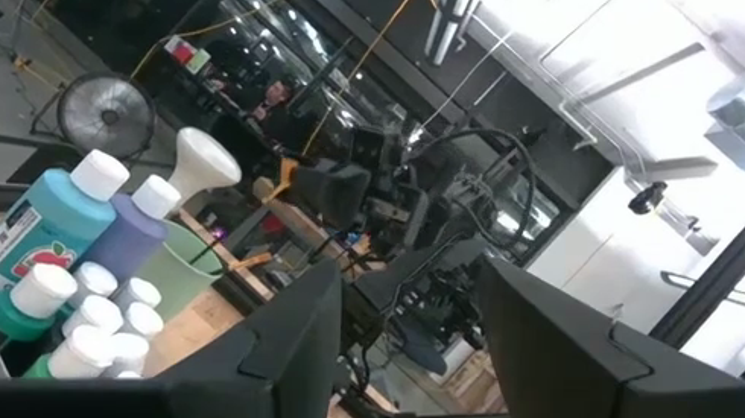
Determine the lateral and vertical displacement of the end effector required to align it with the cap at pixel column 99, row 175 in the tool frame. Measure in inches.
7.2 inches to the left / 1.5 inches down
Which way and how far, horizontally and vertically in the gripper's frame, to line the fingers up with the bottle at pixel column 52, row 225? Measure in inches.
8.0 inches to the left / 2.5 inches down
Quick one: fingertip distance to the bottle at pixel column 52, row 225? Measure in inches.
10.7 inches
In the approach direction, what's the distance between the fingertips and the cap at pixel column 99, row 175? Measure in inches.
7.7 inches
